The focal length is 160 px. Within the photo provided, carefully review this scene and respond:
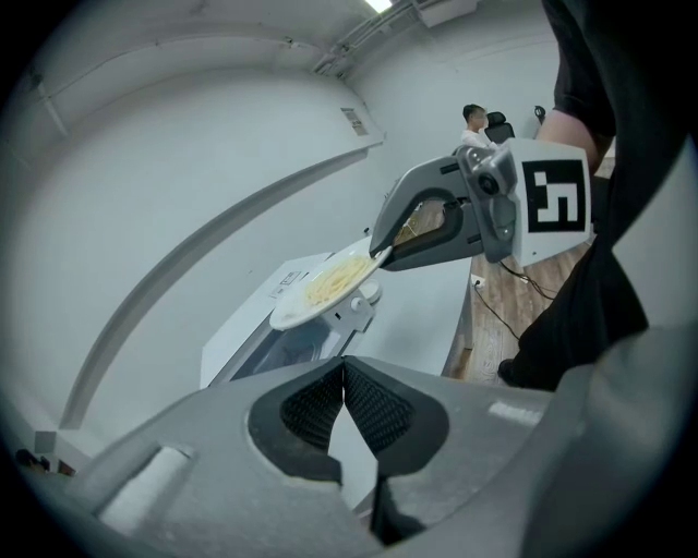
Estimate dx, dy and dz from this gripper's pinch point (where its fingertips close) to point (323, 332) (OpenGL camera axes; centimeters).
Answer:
(-8.2, -12.6, -40.0)

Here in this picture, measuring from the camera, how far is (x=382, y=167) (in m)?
2.684

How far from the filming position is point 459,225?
0.127 meters

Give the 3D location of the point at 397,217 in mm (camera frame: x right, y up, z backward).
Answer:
(46, 54, -141)

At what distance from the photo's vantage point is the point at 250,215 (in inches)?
50.19

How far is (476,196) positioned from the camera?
109 mm

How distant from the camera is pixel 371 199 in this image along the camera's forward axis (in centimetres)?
247.6

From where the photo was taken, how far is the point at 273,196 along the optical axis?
141.5cm

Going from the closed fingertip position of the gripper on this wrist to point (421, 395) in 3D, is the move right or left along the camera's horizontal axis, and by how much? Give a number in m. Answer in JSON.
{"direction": "right", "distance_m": 0.021}

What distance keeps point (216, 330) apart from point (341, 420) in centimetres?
126.6

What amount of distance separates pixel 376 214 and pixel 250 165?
77.16 inches

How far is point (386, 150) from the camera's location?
2.749 metres

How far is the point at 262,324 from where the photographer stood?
314mm

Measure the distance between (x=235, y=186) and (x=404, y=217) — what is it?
4.799 feet

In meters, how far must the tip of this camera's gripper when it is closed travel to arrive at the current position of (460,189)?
0.155

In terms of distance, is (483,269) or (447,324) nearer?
(447,324)

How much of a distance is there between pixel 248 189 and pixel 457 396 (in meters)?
1.571

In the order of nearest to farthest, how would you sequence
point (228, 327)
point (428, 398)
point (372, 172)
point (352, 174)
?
point (428, 398) → point (228, 327) → point (352, 174) → point (372, 172)

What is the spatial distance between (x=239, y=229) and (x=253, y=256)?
0.261 metres

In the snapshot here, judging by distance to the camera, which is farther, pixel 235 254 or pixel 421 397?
pixel 235 254

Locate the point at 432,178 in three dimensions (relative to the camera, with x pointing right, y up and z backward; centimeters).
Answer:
(7.1, 8.3, -11.6)

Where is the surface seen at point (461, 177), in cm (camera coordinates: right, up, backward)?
(9.5, 8.3, -10.8)

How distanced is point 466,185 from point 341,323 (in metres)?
0.422

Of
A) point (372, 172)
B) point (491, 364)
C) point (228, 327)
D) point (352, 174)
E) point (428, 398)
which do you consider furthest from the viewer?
point (372, 172)

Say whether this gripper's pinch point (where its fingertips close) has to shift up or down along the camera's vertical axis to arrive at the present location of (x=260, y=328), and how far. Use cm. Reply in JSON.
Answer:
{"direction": "down", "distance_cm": 5.3}

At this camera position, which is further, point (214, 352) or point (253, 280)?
point (253, 280)

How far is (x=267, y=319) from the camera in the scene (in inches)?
12.68
